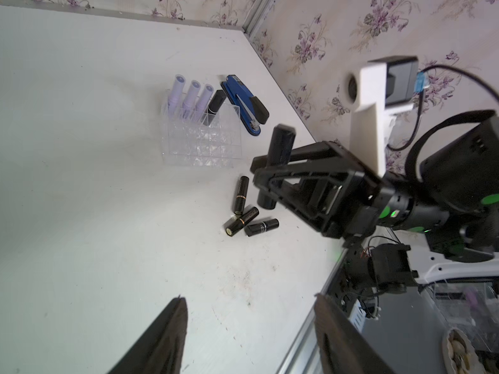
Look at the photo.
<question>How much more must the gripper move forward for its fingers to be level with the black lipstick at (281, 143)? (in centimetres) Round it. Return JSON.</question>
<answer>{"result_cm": 12}</answer>
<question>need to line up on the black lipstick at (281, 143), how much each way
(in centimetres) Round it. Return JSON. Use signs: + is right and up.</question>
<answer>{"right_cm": 3, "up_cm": 4}</answer>
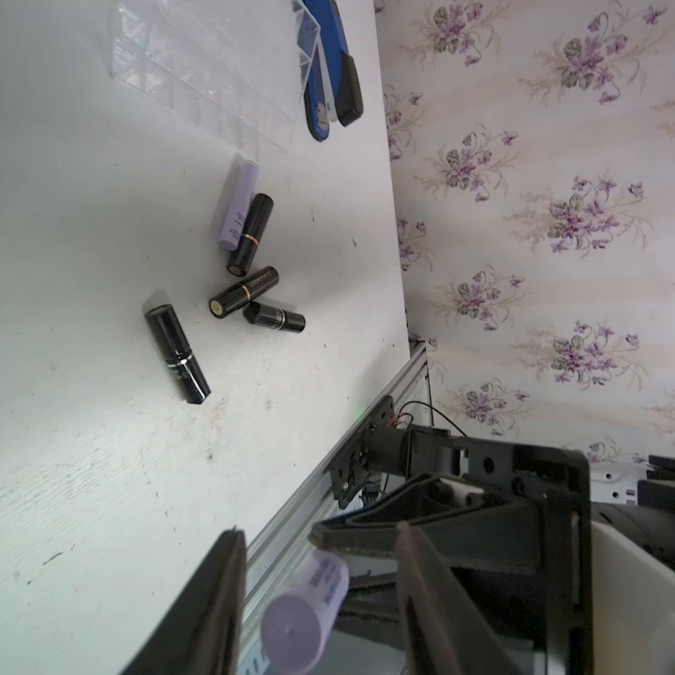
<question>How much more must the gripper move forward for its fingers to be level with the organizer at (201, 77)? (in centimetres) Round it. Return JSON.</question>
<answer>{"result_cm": 31}</answer>
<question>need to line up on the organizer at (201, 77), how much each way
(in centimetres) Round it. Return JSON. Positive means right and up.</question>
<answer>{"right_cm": -10, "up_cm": 12}</answer>
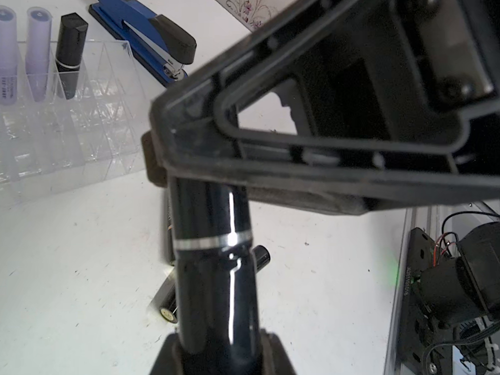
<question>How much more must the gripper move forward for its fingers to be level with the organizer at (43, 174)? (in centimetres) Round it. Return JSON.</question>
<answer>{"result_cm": 20}</answer>
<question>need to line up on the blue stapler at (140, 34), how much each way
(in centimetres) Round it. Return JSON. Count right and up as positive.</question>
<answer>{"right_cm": -11, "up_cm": 3}</answer>
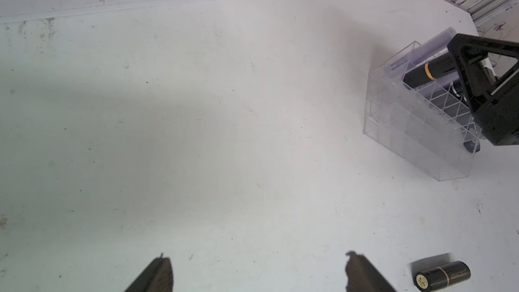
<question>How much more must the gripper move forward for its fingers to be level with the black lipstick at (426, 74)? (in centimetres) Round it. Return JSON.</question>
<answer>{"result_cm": 22}</answer>
